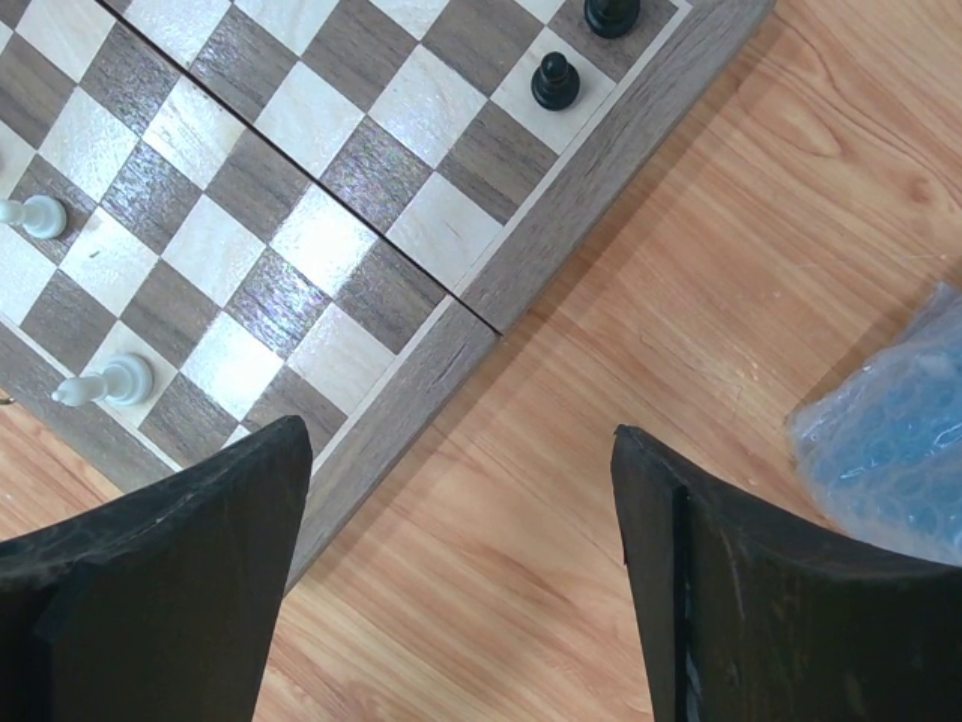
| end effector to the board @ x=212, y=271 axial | 3.6 inches |
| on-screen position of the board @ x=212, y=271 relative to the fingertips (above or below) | Above |
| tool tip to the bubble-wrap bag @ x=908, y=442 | 5.6 inches |
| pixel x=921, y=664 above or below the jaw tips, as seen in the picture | Below |
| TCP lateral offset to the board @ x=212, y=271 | Left: 3.7 inches |
